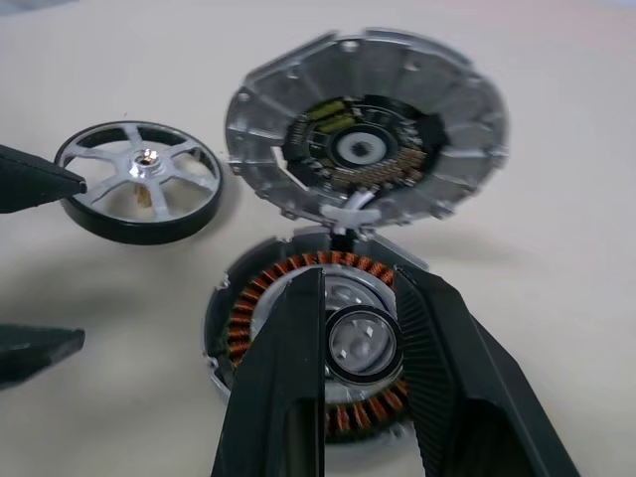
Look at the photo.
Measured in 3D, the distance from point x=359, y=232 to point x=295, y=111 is 2.5 in.
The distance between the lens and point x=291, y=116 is 4.9 in.
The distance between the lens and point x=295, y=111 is 4.9 in.
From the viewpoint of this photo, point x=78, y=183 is 6.1 in away.
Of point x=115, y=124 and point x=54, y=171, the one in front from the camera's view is point x=54, y=171.
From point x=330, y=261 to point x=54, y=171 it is 4.5 in.
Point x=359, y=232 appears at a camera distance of 6.7 in.
